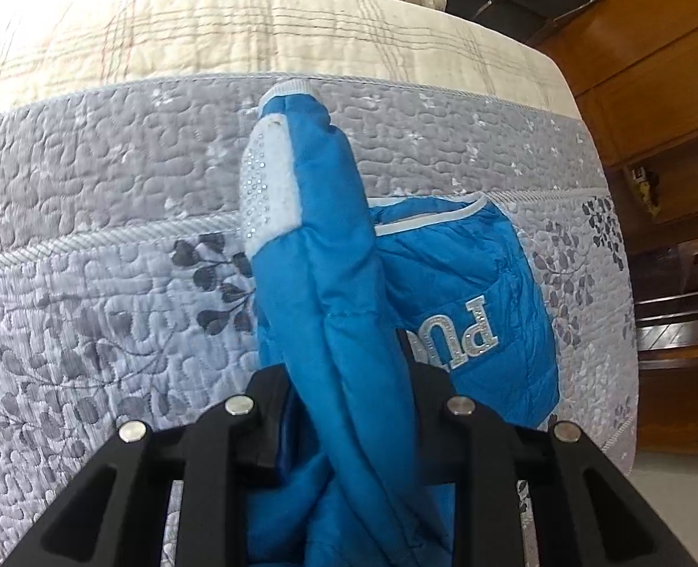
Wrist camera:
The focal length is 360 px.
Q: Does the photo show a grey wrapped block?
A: No
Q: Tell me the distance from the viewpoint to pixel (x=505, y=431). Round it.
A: About 7 cm
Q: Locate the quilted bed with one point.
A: (x=58, y=313)
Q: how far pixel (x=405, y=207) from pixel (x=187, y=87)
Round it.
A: About 25 cm
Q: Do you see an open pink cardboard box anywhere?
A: No
